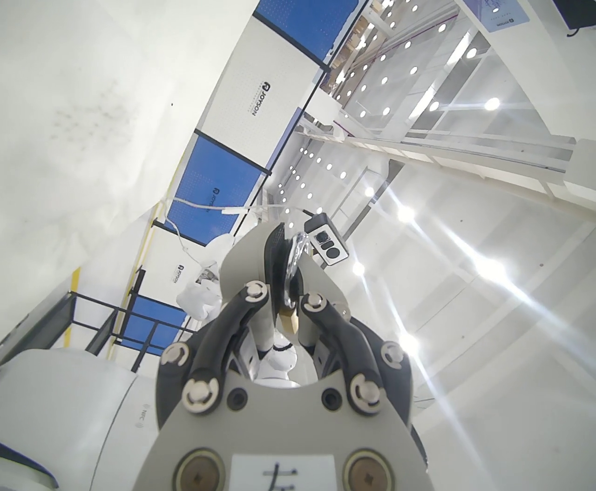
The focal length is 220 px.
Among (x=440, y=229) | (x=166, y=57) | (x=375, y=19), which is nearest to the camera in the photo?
(x=166, y=57)

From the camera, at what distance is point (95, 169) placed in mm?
252

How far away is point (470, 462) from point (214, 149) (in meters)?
6.443

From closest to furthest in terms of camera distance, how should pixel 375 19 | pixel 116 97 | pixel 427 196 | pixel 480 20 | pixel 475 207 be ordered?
pixel 116 97 < pixel 480 20 < pixel 475 207 < pixel 427 196 < pixel 375 19

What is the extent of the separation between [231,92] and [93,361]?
3.121 meters

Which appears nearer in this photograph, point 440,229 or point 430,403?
point 430,403

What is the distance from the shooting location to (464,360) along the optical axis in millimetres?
4084

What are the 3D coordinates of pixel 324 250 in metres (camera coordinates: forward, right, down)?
(0.290, 0.045, 0.007)

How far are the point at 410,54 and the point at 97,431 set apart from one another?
38.170ft

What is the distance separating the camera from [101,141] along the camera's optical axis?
0.776ft

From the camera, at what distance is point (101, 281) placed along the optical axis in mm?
2532

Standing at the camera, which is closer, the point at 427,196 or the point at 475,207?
the point at 475,207

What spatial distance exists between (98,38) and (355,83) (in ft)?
41.874

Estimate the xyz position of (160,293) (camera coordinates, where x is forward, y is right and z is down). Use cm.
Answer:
(432.5, -254.5, 94.7)

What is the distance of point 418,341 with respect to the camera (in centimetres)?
509.2

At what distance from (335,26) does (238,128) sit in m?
1.608

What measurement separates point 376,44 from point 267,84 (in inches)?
402.12

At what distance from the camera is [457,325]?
447.3cm

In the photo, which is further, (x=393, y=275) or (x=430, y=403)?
(x=393, y=275)

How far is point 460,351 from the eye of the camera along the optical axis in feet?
13.939

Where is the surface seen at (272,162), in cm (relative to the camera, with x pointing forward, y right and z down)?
(312.7, -24.7, -118.0)

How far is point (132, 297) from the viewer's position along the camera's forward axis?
13.999ft

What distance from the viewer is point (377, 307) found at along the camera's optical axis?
6366mm
